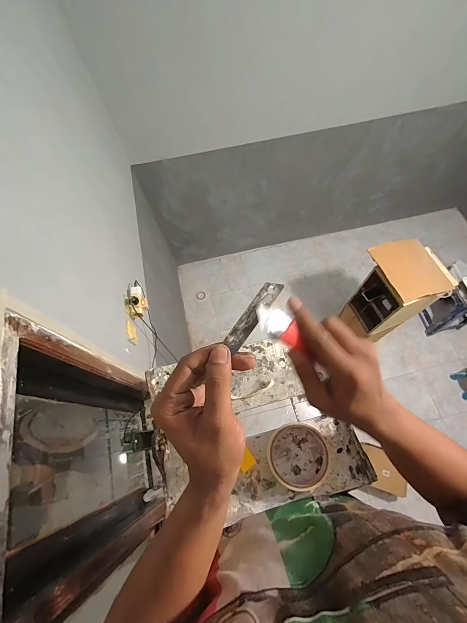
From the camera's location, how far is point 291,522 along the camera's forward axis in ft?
1.043

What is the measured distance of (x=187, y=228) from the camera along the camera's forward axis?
7.657ft

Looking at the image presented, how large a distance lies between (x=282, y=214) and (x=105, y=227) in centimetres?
174.2

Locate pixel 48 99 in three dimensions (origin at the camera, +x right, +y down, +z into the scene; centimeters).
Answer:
(-54.3, -62.0, 82.4)

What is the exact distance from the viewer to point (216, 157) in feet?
6.249

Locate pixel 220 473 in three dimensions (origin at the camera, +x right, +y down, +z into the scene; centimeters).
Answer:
(-1.1, 14.2, 22.7)

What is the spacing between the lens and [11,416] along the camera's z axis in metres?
0.414

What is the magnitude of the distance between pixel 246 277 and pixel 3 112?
2.250 m

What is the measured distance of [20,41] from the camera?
0.740 m

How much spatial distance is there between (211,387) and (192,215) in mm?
2211

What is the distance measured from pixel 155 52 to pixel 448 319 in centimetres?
256.4

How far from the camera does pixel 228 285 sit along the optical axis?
270.8 centimetres

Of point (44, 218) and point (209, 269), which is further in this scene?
point (209, 269)

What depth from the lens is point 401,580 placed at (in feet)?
0.645

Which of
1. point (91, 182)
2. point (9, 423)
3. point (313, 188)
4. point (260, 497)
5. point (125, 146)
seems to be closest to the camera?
point (260, 497)

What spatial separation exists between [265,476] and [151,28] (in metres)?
1.774

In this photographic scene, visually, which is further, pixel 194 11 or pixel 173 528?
pixel 194 11

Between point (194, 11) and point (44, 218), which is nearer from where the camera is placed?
point (44, 218)

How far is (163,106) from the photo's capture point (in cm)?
145.3

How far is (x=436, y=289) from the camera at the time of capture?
1.423 metres

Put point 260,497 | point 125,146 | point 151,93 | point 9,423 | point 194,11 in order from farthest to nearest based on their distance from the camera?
point 125,146, point 151,93, point 194,11, point 9,423, point 260,497

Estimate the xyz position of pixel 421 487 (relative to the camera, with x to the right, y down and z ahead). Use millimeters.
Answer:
(261, 245, 358)

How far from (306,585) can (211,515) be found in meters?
0.101
